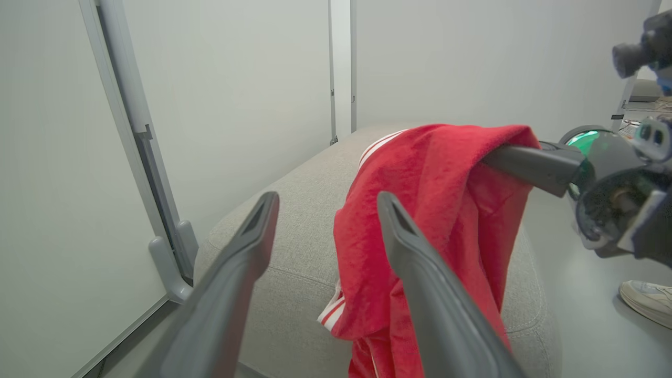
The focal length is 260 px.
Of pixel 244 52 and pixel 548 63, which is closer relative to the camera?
pixel 244 52

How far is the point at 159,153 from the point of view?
0.607 m

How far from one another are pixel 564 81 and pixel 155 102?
54.14 inches

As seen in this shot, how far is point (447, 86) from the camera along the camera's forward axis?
1.154m

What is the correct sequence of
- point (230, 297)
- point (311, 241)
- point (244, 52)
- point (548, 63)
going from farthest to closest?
point (548, 63) → point (244, 52) → point (311, 241) → point (230, 297)

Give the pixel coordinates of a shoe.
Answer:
[649, 300]

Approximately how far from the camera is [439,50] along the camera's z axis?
111.0 cm

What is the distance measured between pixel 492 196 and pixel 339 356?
0.287 m

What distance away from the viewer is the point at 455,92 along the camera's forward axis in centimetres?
114.9

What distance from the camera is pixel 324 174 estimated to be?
2.012ft

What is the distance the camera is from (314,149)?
1373 mm

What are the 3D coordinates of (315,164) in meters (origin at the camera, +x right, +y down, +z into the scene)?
(-0.055, -0.045, 0.696)

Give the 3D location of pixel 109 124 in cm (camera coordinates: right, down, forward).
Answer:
(-45.7, -11.5, 50.1)

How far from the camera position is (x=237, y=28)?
0.766m

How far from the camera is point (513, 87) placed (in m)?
1.051

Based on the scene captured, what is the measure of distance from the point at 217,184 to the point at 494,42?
117.8cm

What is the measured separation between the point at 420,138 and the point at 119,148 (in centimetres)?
61.7
